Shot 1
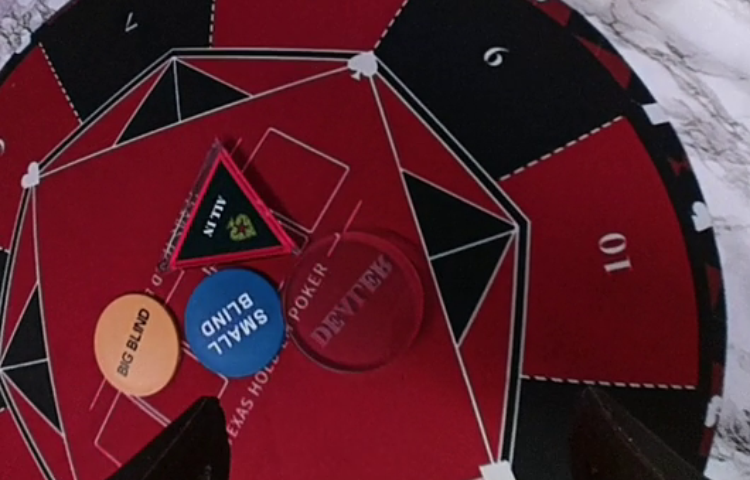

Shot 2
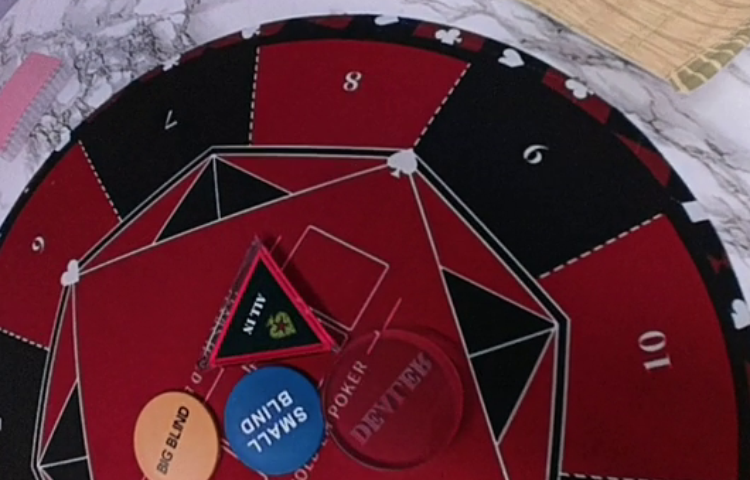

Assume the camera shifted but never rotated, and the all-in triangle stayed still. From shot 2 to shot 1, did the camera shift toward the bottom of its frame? yes
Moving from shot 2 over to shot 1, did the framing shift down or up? down
